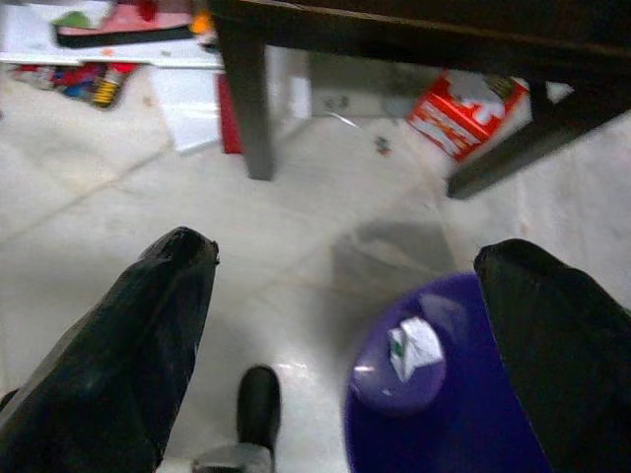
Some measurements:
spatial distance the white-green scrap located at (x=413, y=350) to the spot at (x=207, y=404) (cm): 33
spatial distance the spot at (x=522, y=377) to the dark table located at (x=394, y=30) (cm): 24
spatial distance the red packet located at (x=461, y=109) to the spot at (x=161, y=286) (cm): 62
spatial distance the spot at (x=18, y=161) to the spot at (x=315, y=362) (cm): 57
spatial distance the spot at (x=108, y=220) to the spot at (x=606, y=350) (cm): 68
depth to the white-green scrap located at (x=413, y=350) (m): 0.61
